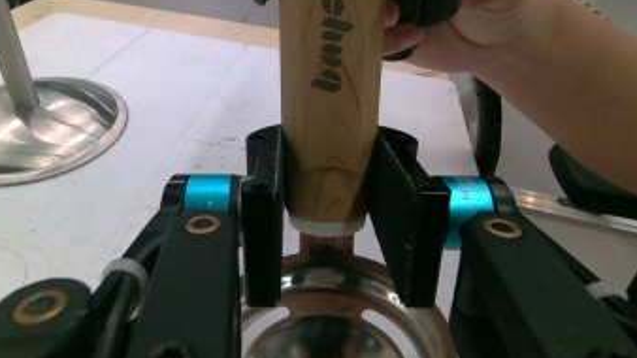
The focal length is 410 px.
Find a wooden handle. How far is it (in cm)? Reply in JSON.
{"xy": [336, 27], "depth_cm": 7.9}
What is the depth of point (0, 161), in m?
0.295
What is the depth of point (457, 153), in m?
0.363
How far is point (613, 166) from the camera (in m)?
0.269
